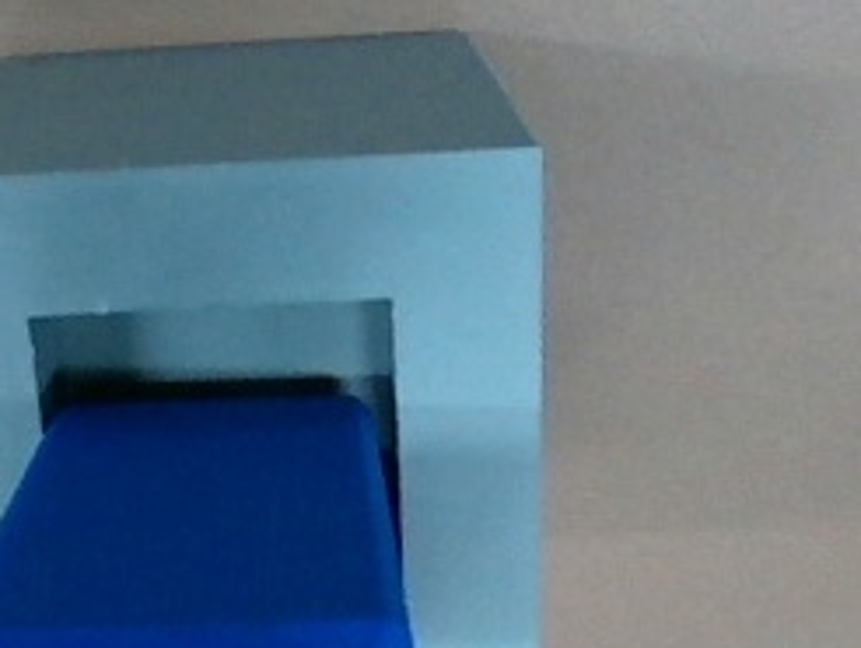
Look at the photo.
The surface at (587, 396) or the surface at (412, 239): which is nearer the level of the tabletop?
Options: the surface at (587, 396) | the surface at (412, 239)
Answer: the surface at (587, 396)
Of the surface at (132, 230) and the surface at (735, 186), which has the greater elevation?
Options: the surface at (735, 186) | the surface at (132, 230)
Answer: the surface at (132, 230)
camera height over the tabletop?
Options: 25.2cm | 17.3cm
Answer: 25.2cm
